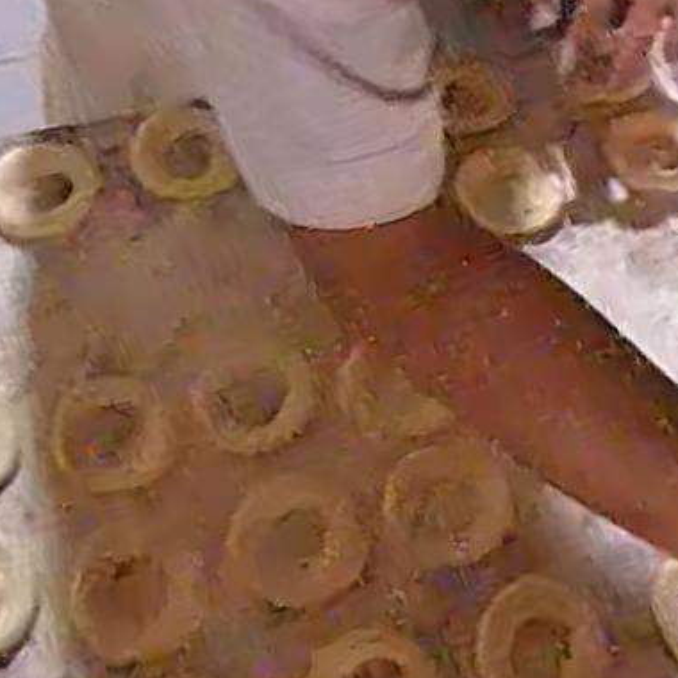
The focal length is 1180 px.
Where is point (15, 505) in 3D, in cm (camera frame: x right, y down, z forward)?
(-15.9, 8.2, 61.1)

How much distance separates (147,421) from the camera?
2.072 feet

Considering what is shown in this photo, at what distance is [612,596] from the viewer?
604 mm

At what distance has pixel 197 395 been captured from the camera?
63.5 cm

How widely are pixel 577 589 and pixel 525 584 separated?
27 millimetres

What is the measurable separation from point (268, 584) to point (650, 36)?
395 millimetres

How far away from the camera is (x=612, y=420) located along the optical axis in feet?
1.739

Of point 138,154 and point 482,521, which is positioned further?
point 138,154

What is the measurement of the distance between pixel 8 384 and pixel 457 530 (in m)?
0.247

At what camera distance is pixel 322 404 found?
62.4 cm

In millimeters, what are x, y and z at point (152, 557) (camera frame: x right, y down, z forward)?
(-91, 108, 604)

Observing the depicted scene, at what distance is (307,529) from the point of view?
1.997ft

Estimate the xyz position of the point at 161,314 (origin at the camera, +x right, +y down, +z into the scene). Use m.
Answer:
(-0.096, -0.013, 0.659)

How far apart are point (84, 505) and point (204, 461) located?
6.2 cm

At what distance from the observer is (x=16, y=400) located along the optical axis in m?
0.635

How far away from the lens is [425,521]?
0.613 m

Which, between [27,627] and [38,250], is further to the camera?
[38,250]

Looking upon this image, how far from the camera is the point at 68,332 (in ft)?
2.149

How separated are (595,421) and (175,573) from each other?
0.222m

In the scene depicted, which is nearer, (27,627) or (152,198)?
(27,627)
